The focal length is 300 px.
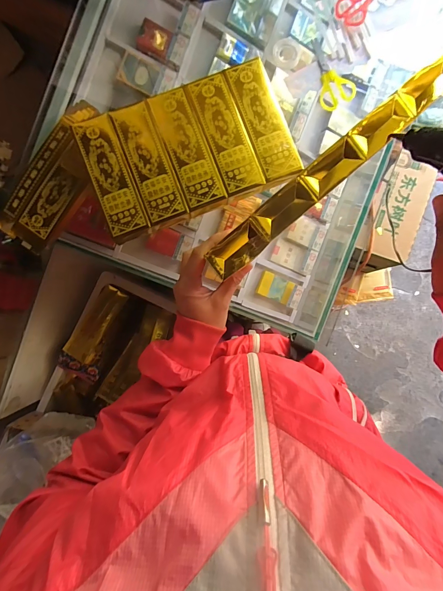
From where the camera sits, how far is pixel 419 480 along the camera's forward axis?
19.4cm

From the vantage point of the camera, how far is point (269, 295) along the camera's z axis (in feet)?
2.268

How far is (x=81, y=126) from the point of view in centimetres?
47.1

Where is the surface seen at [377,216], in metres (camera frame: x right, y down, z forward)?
(0.376, -0.191, 0.717)

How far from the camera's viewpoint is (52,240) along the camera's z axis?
0.531 metres

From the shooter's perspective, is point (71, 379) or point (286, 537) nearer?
point (286, 537)

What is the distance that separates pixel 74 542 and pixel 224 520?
0.099 meters

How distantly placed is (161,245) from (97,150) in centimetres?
20.8

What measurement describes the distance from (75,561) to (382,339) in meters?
1.388

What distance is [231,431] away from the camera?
23.4 centimetres

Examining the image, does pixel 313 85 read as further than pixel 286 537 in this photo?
Yes

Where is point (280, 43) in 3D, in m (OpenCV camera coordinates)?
(0.100, -0.425, 0.501)

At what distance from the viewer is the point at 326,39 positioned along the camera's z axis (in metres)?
0.649

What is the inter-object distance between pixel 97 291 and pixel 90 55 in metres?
0.601

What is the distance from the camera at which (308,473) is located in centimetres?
19.9

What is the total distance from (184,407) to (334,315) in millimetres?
1142

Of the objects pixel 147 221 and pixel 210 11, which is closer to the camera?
pixel 147 221

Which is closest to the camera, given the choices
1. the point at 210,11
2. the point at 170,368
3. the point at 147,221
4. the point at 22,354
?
the point at 170,368

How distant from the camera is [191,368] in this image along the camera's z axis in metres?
0.356

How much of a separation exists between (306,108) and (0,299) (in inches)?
34.06

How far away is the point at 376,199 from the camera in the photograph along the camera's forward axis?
703 mm

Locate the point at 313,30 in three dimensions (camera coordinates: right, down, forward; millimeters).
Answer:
(198, -573, 643)

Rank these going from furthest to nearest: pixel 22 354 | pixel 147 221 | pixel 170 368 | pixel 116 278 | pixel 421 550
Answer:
1. pixel 116 278
2. pixel 22 354
3. pixel 147 221
4. pixel 170 368
5. pixel 421 550
